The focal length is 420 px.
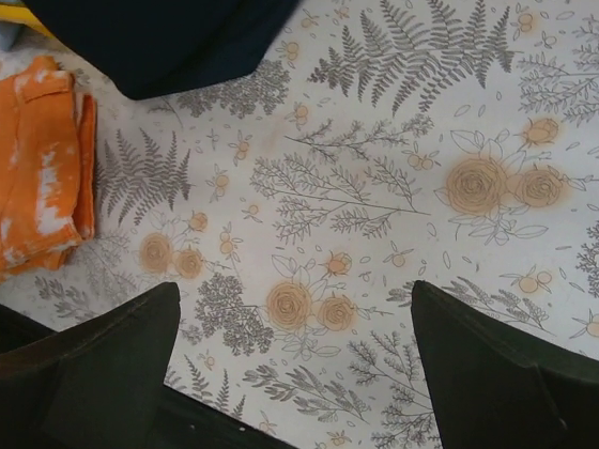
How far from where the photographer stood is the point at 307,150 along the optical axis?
0.357 m

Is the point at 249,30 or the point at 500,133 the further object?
the point at 249,30

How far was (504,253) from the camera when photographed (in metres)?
0.293

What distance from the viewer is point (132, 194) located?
0.424 metres

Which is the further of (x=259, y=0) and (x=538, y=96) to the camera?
(x=259, y=0)

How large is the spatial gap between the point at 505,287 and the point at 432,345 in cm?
19.5

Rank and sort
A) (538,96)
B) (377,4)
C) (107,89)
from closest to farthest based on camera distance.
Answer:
(538,96) → (377,4) → (107,89)

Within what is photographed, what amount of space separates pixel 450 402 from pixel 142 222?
1.200 ft

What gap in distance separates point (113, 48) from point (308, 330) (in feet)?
0.948

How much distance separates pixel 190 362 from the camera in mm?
378

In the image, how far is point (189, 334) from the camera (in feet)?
1.252

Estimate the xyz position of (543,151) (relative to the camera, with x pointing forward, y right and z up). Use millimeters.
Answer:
(290, 169, 51)

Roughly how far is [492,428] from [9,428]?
0.289ft

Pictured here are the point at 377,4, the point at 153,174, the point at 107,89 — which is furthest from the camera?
the point at 107,89

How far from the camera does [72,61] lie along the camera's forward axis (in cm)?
47.6

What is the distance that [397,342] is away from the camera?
313 mm

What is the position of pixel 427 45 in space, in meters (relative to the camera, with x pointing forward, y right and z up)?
(0.329, 0.099, 0.139)

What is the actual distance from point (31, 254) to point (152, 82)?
0.691ft

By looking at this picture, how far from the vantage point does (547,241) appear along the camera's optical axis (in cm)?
28.4

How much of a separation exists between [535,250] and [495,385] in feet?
0.772

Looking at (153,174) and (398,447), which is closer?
(398,447)

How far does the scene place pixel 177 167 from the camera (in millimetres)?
406

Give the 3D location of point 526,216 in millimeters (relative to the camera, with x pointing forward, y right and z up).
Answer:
(290, 158, 6)
